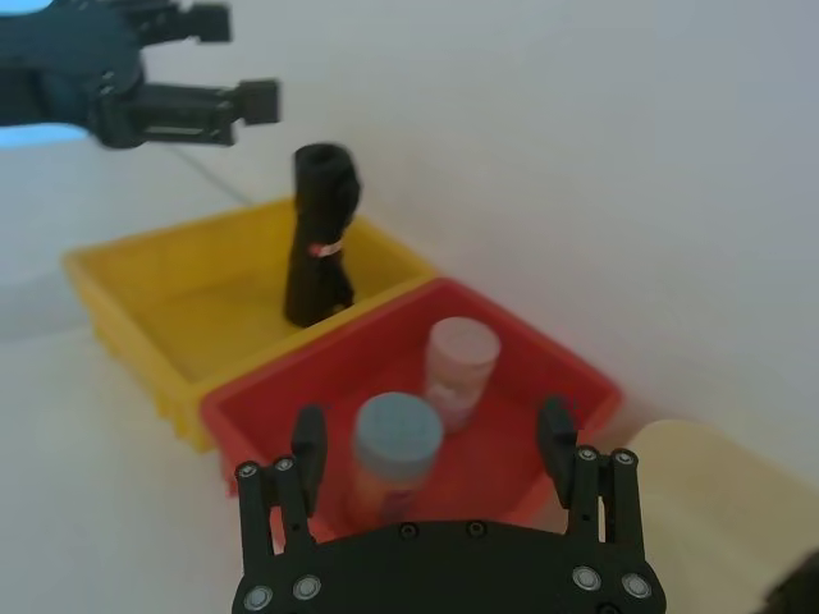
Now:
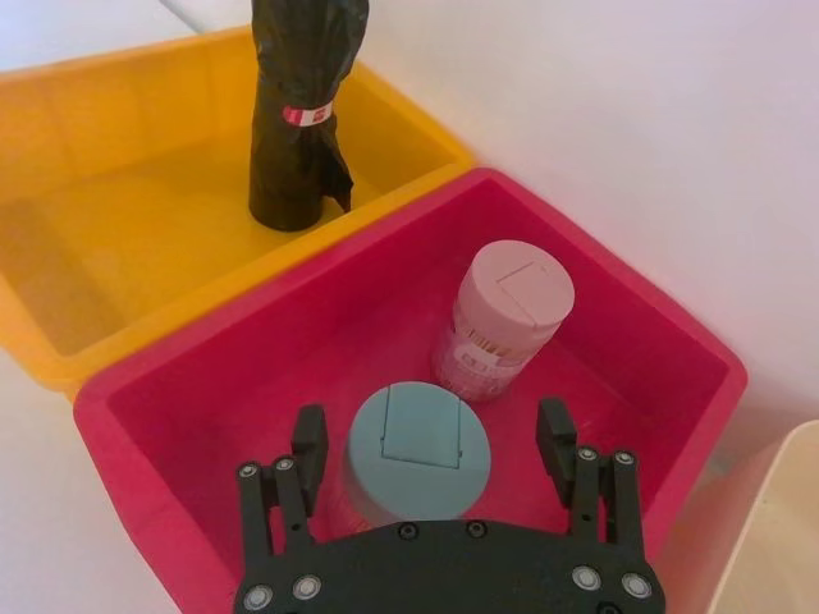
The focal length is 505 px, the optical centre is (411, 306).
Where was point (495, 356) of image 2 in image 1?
[453, 391]
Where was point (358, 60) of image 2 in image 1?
[358, 215]
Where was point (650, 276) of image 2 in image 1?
[557, 340]
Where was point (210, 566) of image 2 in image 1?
hidden
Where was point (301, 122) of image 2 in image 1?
[321, 253]
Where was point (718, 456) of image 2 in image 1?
hidden
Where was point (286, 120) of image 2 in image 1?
[311, 252]
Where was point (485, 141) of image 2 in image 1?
[442, 261]
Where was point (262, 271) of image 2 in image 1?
[302, 339]
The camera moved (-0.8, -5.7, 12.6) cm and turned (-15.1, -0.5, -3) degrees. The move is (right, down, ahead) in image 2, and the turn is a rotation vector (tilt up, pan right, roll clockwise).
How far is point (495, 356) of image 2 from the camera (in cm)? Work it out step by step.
Same point in image 1: (453, 391)
Lens distortion: small
Corrected for the turn = (453, 391) rotated by (15.1, 0.5, 3) degrees = (456, 259)
Shift in y = 259 - 356 = -97 px
Pixels from centre = 259 - 306 = -47 px
Depth = (focal length * move down - pixels from centre * move ahead) / shift = (505 * (-5.7) - (-47) * 12.6) / (-97) = (-2878.5 - (-592.2)) / (-97) = -2286.3 / (-97) = 23.6 cm
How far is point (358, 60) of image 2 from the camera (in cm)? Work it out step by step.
Same point in image 1: (358, 215)
Lens distortion: small
Corrected for the turn = (358, 215) rotated by (15.1, 0.5, 3) degrees = (367, 64)
Shift in x = 367 - 358 = 9 px, too small to triangulate
Depth by eye ≈ 32.8 cm
